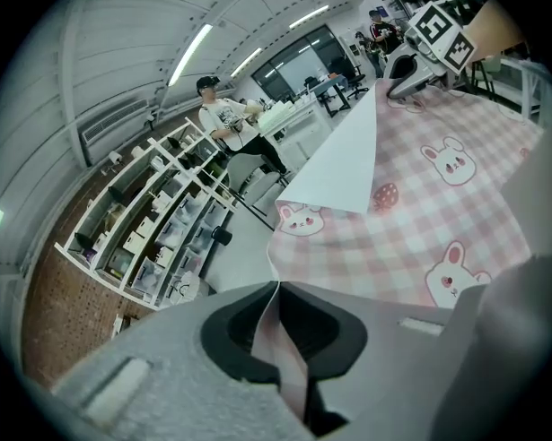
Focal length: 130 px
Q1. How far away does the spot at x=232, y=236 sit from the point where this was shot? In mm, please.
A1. The camera is 2088 mm from the spot at x=232, y=236.

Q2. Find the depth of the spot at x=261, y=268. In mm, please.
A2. Close to 1314 mm.

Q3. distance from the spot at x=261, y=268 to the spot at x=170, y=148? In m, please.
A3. 2.557 m or so.

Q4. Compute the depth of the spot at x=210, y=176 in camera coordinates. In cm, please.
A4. Approximately 227.1 cm.

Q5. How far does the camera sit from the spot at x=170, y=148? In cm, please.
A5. I'd say 189.1 cm.

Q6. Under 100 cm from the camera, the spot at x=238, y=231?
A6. No.

